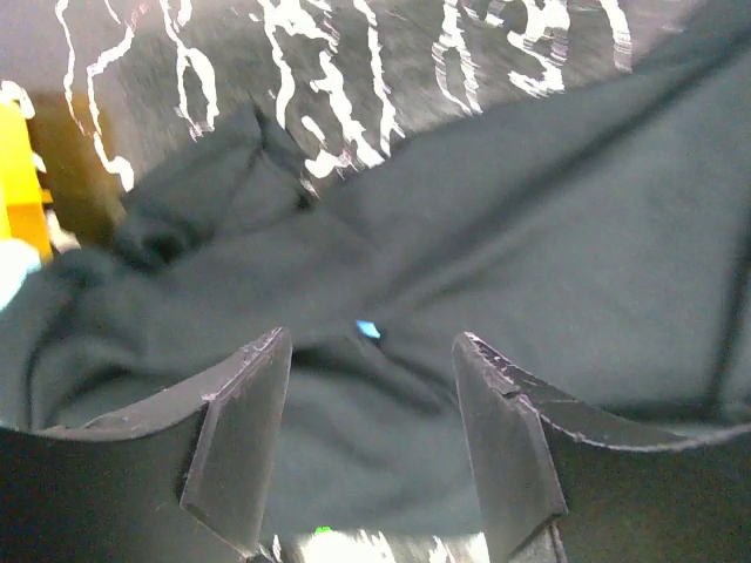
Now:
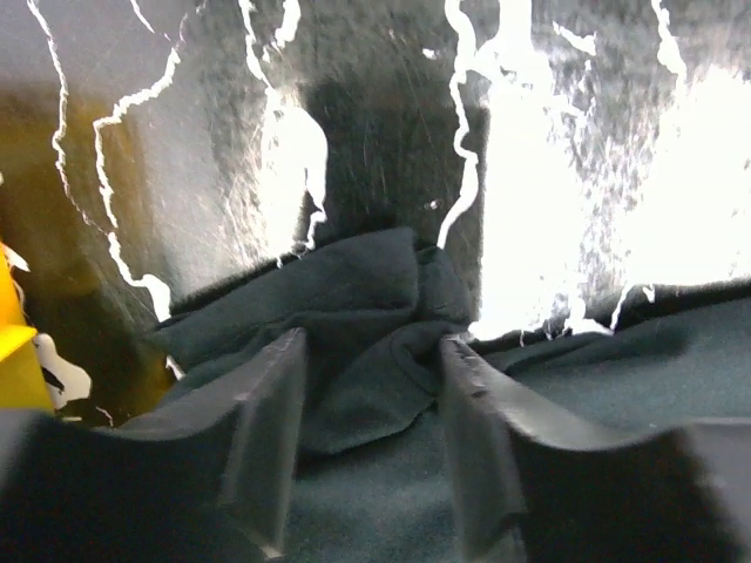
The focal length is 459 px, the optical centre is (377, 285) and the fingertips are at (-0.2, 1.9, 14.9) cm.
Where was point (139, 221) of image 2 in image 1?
[113, 126]
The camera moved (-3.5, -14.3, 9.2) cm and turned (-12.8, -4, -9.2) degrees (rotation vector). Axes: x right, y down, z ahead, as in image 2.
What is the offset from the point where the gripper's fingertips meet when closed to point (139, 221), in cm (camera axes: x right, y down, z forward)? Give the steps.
Match in image 1: (113, 126)
Lens distortion: small
Corrected for the turn = (113, 126) rotated by (12.8, 4, 9.2) degrees = (165, -35)
Shift in y = -35 - 221 = -256 px
Pixels from centre = -35 - 285 = -320 px
Depth = (focal length * move down - pixels from centre * move ahead) / shift = (459 * (-14.3) - (-320) * 9.2) / (-256) = (-6563.7 - (-2944)) / (-256) = -3619.7 / (-256) = 14.1 cm
Right of the camera = (x - centre x) * depth / focal length = (139 - 377) * 14.1 / 459 = -7.3 cm
Down from the camera = (y - centre y) * depth / focal length = (221 - 285) * 14.1 / 459 = -2.0 cm
From the fingertips = (right, down, depth) - fingertips = (-7.3, -2.0, 14.1) - (-0.2, 1.9, 14.9) = (-7.1, -3.9, -0.8) cm
Would the fingertips close on that exact spot? no
